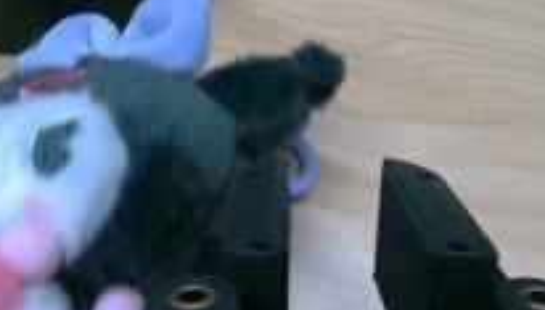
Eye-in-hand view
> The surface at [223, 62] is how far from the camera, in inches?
7.6 in.
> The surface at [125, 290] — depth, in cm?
10.5 cm.
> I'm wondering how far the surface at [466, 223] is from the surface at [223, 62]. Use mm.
127 mm.
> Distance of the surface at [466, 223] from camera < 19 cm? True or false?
True.
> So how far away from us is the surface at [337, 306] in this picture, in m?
0.136 m.
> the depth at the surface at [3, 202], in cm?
10.2 cm.
